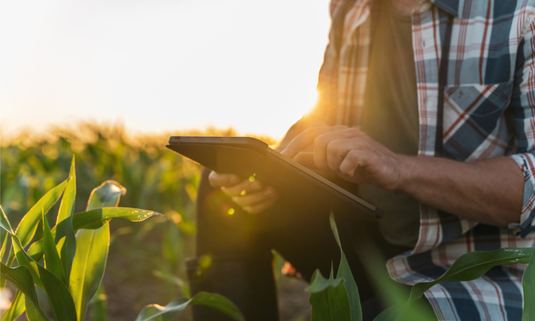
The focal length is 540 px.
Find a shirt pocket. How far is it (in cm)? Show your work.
Pixel: (476, 121)
Endpoints: (464, 160), (488, 84)
Size in the image = √((488 - 464)² + (160 - 84)²) = 80 px
Actual size ≈ 11.3 cm
Depth = focal length · actual size / size in the image = 540 · 11.3 / 80 = 76.3 cm
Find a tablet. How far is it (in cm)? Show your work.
Pixel: (272, 173)
Endpoints: (170, 137), (381, 216)
Size in the image = √((381 - 170)² + (216 - 137)²) = 225 px
Actual size ≈ 26.4 cm
Depth = focal length · actual size / size in the image = 540 · 26.4 / 225 = 63.4 cm
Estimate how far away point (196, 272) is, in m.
0.876
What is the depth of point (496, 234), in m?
0.757
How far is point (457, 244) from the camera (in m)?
0.771
